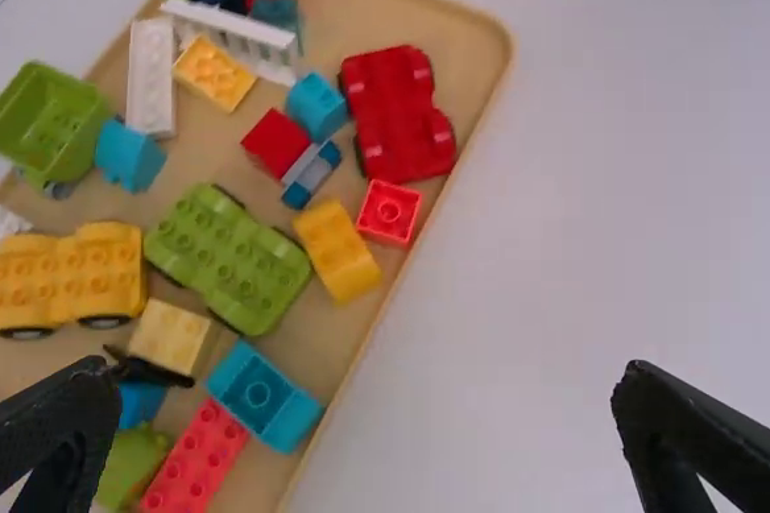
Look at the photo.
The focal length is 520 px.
[request] If the photo were rotated 180 degrees, which side of the red block at (194, 470) would the yellow block at (343, 261) be on, right or left?
[reply] left
[request] To centre the white block at (149, 111) in the frame, would a left or right pan of the camera help?
[reply] left
[request] To open up the sideways distance to the red block at (194, 470), should the arm shift left or right as seen by the wrist camera?
[reply] right
[request] To drag a selection box from the center of the white block at (149, 111) to the center of the red block at (194, 470) in top-origin pixel coordinates, would the y displacement be negative or positive?
[reply] positive
[request] Viewed upside down, would the red block at (194, 470) look lower in the photo than the yellow block at (343, 261)?
[reply] no
[request] To set a cup down right next to the white block at (149, 111), which side of the image should it go on, left or right?
[reply] left
